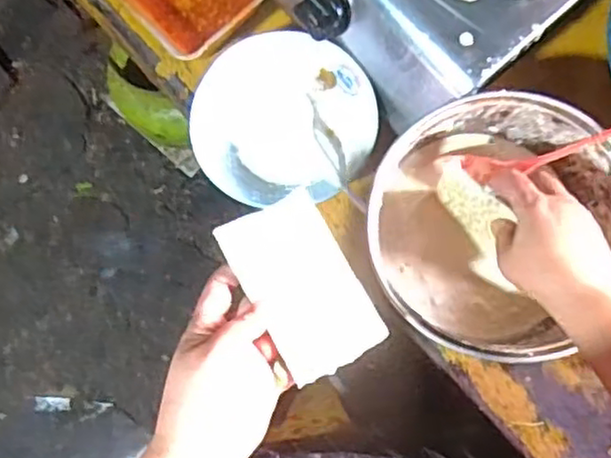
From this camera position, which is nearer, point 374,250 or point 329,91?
point 374,250

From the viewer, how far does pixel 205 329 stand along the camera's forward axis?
1.442 ft

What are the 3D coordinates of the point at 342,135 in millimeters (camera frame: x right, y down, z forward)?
(32, -86, 618)

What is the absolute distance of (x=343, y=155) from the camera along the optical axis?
2.019ft

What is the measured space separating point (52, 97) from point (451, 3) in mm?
1012

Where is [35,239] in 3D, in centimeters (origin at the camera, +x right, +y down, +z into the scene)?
(-52.5, 1.8, 130.0)

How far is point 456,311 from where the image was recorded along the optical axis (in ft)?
2.025

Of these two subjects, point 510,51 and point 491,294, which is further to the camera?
point 491,294

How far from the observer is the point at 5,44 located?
4.398ft

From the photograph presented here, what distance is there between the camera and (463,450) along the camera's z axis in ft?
2.782

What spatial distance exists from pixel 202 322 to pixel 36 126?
3.405ft

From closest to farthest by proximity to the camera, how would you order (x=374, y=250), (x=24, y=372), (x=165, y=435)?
(x=165, y=435), (x=374, y=250), (x=24, y=372)

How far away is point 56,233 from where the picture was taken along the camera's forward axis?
1300mm

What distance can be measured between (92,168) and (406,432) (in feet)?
2.615

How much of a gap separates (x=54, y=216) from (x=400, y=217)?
901 millimetres

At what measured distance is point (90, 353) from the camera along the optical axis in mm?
1283

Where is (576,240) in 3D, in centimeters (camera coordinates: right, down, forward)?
(18.3, 0.6, 47.4)

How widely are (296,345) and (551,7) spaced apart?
1.098 ft

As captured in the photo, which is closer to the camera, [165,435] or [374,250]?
[165,435]

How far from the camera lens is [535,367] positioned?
2.043 ft

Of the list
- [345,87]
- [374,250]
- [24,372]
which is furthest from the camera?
[24,372]

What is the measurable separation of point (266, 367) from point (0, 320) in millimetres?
995

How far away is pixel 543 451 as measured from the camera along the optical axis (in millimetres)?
615
